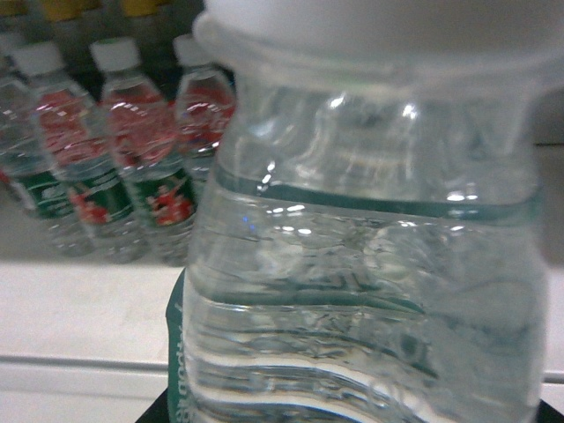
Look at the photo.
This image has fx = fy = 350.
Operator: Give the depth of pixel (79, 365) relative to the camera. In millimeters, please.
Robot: Maybe 313 mm.
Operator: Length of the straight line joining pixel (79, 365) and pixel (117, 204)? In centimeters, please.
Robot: I get 15.2 cm.
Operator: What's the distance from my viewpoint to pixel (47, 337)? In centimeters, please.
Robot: It's about 33.1 cm away.
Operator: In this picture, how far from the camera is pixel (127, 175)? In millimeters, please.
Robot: That's 317 mm.
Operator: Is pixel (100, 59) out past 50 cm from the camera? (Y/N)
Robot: N
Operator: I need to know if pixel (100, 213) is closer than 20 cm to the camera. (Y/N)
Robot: N
